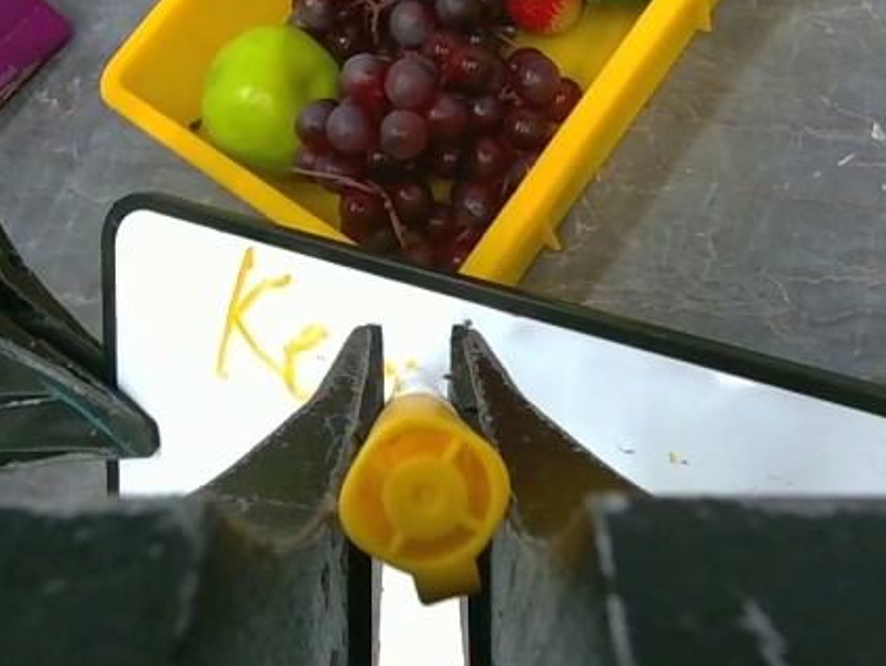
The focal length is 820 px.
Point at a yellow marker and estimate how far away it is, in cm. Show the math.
Pixel: (427, 482)
Endpoints: (379, 558), (482, 439)
Apparent size = sqrt((482 - 379)^2 + (558 - 439)^2) = 157 px
Real size ≈ 1.5 cm
Depth = focal length * real size / apparent size = 820 * 1.5 / 157 = 7.8 cm
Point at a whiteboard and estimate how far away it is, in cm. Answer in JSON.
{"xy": [683, 427], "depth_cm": 19.7}
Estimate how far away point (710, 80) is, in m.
0.376
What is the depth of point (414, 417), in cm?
7.9
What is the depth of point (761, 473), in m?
0.191
